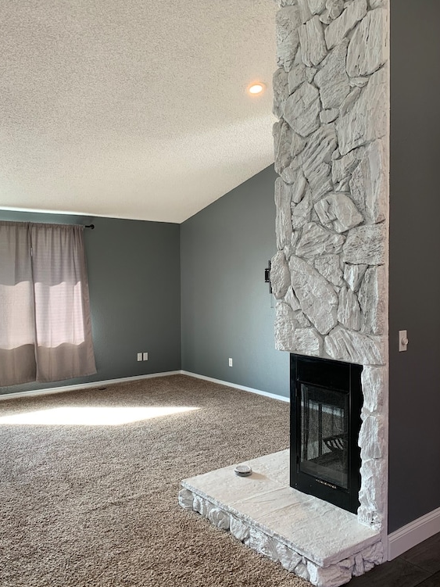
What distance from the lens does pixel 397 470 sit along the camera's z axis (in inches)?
94.6

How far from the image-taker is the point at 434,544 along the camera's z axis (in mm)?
2491

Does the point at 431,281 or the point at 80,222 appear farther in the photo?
the point at 80,222

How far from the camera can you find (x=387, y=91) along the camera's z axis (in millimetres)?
2294

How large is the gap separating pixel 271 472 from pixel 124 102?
299cm

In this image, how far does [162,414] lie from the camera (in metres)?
5.06

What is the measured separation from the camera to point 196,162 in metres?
5.36

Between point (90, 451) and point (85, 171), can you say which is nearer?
point (90, 451)

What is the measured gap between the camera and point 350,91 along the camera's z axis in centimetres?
241

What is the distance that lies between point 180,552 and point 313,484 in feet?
2.59

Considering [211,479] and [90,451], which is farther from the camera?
[90,451]

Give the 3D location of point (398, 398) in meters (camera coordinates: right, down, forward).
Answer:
(0.88, 0.51, 2.40)

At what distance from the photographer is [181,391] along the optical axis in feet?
19.9

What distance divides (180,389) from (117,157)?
292cm

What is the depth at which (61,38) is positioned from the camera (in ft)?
10.2

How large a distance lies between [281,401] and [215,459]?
1.96 m

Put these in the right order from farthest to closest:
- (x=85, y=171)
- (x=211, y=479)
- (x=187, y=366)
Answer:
(x=187, y=366) > (x=85, y=171) > (x=211, y=479)

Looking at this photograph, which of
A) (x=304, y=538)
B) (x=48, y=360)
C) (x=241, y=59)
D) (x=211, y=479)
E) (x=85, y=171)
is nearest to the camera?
(x=304, y=538)

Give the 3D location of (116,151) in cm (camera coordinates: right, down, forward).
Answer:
(-100, -137, 476)

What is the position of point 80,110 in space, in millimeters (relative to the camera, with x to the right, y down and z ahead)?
(-1107, -1454, 3937)

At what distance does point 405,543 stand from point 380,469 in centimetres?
46

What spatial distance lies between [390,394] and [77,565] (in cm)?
171

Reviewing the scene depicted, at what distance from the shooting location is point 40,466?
12.0ft
